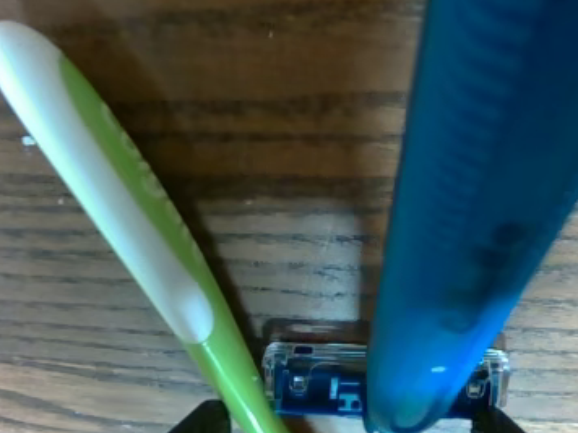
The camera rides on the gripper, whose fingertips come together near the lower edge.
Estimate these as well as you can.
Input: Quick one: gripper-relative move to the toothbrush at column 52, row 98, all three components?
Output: That's 0.039 m to the left, 0.059 m up and 0.002 m back.
